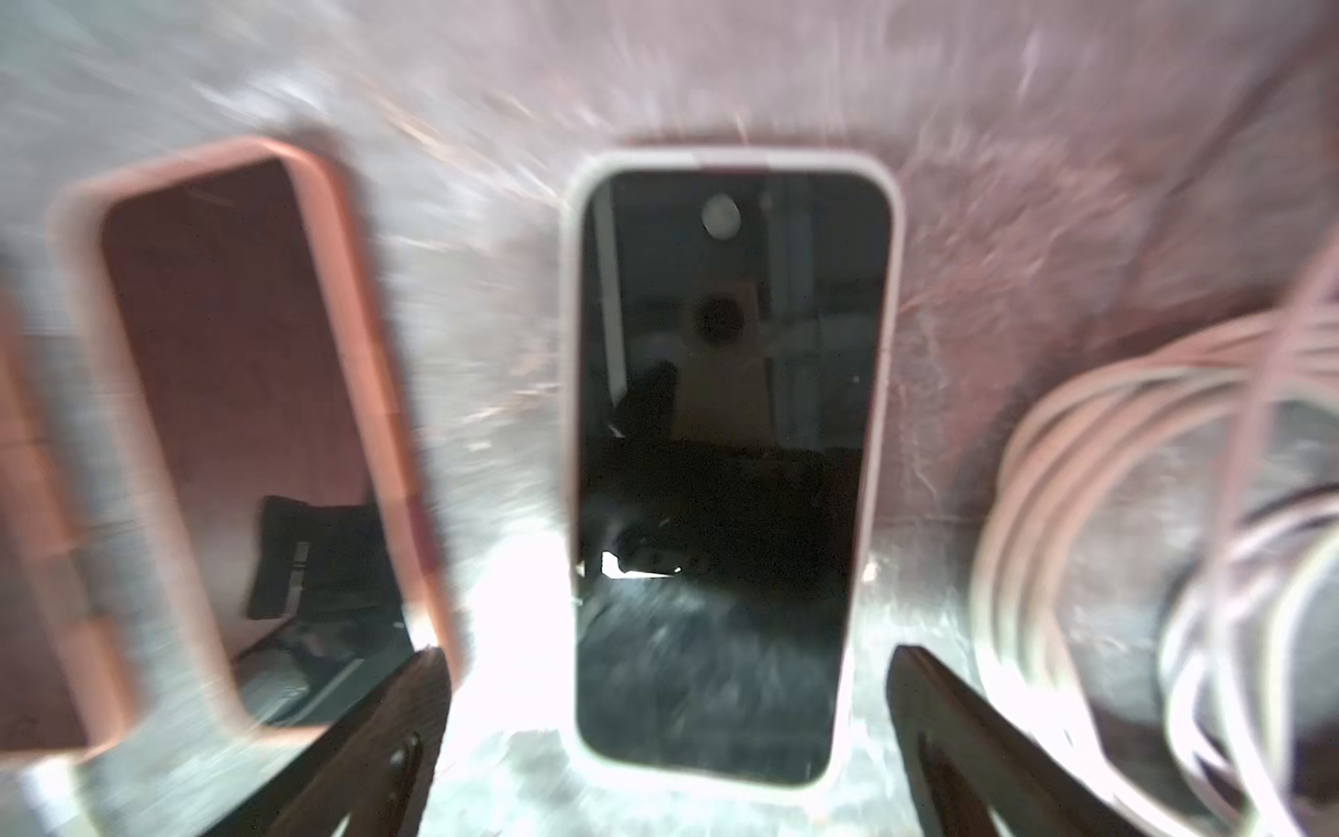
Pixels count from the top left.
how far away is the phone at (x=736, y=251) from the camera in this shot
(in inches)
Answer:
4.4 in
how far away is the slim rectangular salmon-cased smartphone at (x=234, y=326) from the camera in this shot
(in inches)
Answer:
5.1 in
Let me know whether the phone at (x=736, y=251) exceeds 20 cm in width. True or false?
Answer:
false
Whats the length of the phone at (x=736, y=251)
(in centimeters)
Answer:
15.6 cm
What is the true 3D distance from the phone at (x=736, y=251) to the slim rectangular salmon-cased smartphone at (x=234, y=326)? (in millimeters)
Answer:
138 mm
